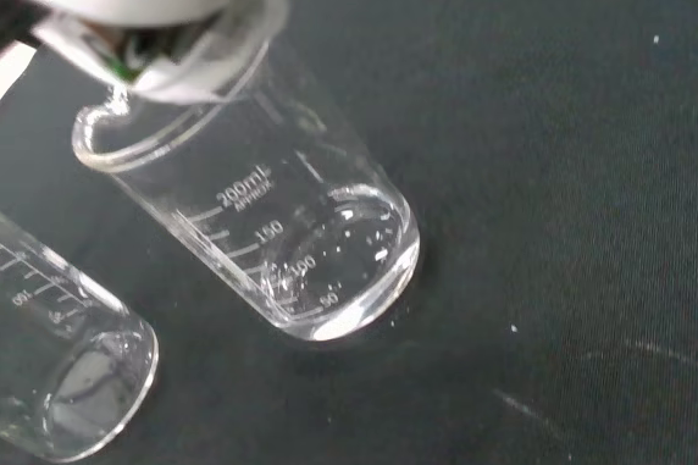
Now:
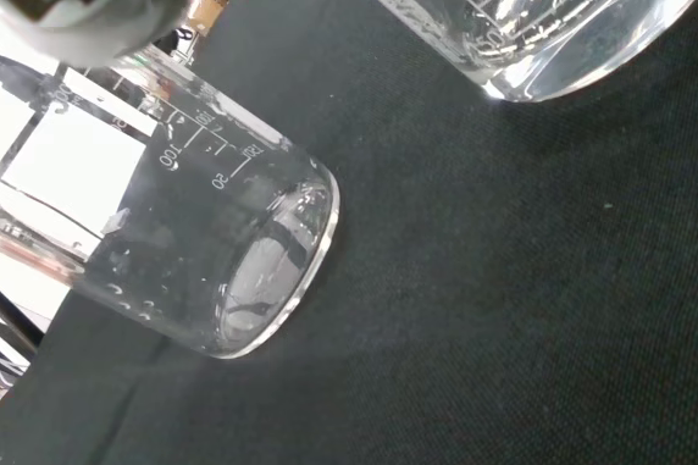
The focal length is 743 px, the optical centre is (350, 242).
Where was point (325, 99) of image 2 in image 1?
[143, 252]
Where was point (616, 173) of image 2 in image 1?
[337, 401]
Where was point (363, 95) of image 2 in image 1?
[178, 266]
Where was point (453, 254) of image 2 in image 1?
[242, 423]
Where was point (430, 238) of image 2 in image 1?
[227, 407]
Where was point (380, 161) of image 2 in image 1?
[192, 332]
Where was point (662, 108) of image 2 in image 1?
[362, 370]
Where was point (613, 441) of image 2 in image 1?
out of view
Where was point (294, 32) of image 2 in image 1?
hidden
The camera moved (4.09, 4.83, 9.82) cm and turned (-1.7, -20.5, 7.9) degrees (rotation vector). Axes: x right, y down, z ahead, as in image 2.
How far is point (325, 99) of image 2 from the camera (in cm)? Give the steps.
Same point in image 1: (143, 252)
Lens distortion: small
With the camera's turn undone = (143, 252) rotated by (1.7, 20.5, -7.9) degrees = (415, 239)
Parallax in y = 239 - 99 = 140 px
Pixels from centre = 239 - 242 = -3 px
Depth = (focal length * move down - pixels from centre * move ahead) / parallax = (743 * 4.83 - (-3) * 9.82) / 140 = (3588.69 - (-29.46)) / 140 = 3618.15 / 140 = 25.8 cm
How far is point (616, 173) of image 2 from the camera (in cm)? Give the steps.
Same point in image 1: (337, 401)
Lens distortion: small
With the camera's turn undone = (337, 401) rotated by (1.7, 20.5, -7.9) degrees = (634, 369)
Parallax in y = 369 - 173 = 196 px
Pixels from centre = 369 - 242 = 127 px
Depth = (focal length * move down - pixels from centre * move ahead) / parallax = (743 * 4.83 - 127 * 9.82) / 196 = (3588.69 - 1247.14) / 196 = 2341.55 / 196 = 11.9 cm
